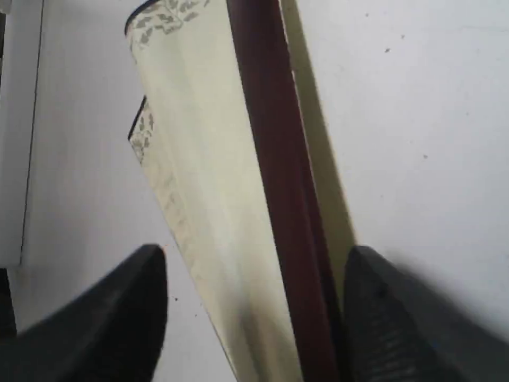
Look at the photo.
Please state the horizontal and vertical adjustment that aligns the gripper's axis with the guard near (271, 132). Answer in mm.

The gripper should go 5 millimetres right and 28 millimetres up.

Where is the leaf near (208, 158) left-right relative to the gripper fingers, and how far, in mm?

Best guess: 18 millimetres left.

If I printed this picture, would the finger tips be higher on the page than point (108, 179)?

No.

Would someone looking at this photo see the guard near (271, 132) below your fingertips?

No.

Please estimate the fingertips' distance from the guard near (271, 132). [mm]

The guard near (271, 132) is 45 millimetres away.

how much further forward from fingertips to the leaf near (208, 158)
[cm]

7.2 centimetres along the approach axis.

